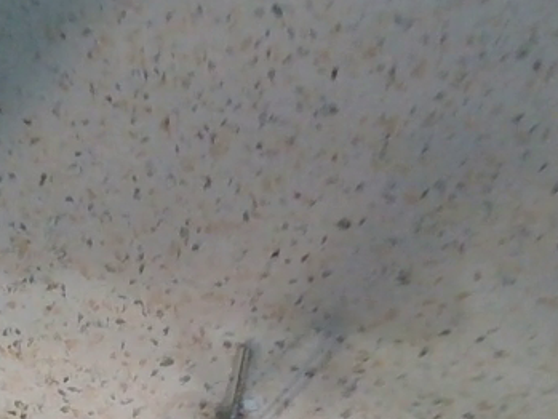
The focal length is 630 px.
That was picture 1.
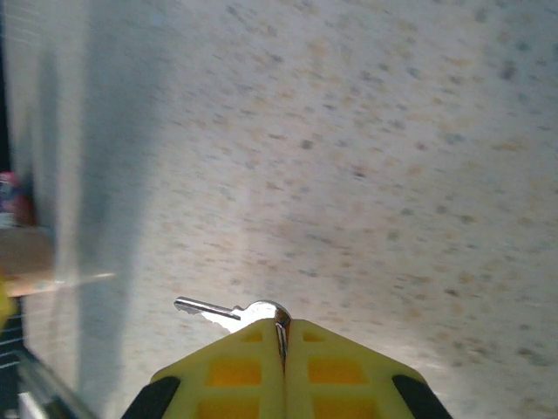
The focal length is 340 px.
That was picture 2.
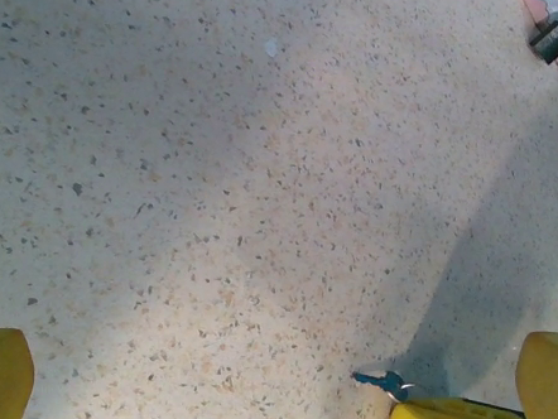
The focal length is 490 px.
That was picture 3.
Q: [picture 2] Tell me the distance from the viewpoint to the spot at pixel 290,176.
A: The depth is 12.9 cm.
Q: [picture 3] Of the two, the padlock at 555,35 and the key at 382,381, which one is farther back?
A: The padlock, I'd say.
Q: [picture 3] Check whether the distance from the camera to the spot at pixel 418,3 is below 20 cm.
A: no
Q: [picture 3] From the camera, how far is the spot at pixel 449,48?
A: Close to 34.5 cm.
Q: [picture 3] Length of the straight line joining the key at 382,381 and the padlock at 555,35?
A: Around 34.6 cm, point to point.
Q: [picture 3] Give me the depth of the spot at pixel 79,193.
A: 17.0 cm.
